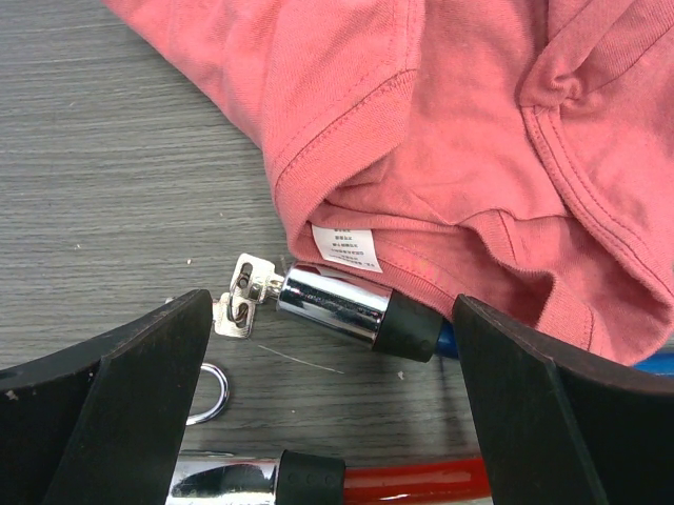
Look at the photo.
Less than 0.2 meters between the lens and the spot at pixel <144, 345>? Yes
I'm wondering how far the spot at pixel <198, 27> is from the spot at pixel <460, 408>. 195 millimeters
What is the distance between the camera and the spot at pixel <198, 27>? 182 millimeters
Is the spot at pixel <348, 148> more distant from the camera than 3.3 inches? Yes
